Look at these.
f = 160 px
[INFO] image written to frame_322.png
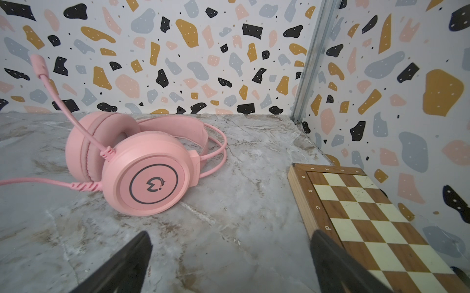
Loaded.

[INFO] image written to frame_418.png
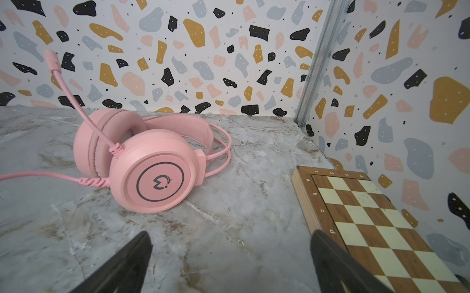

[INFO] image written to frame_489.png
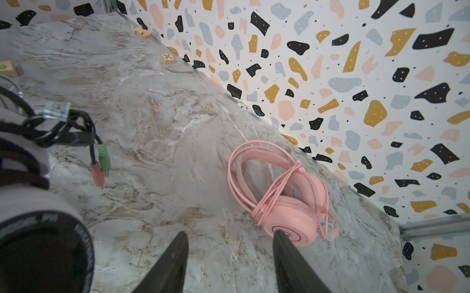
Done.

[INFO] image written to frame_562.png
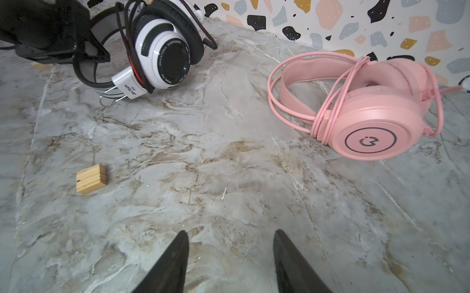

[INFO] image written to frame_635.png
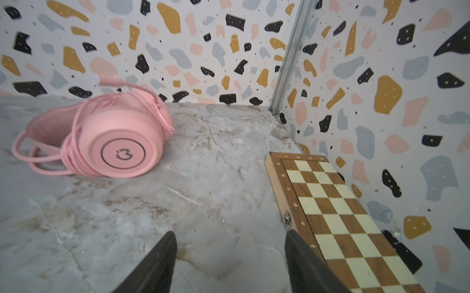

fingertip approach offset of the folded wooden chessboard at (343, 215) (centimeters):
10.2
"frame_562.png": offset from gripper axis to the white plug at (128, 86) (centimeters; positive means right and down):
(-15.6, -4.9)
